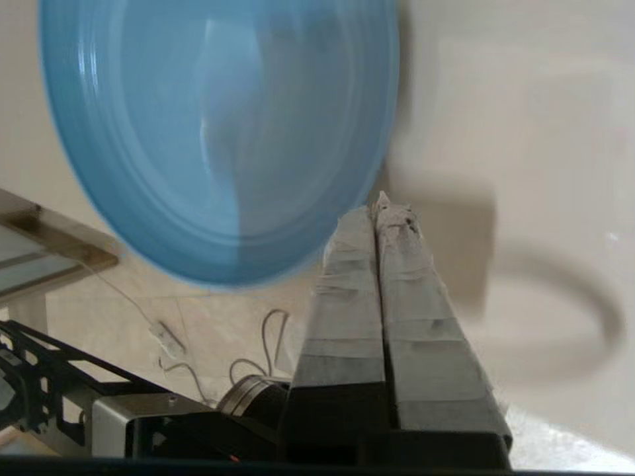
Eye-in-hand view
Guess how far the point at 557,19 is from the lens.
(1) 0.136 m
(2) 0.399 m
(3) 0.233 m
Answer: 1
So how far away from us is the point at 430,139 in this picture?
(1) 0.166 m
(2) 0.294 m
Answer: 1
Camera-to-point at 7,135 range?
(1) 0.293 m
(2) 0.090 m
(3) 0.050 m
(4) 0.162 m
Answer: 1
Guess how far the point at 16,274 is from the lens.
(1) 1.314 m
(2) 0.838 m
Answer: 1
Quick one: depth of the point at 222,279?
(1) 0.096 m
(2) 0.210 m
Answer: 2
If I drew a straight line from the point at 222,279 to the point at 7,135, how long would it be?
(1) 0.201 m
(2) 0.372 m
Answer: 1
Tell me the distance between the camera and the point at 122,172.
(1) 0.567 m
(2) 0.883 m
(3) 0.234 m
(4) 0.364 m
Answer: 3
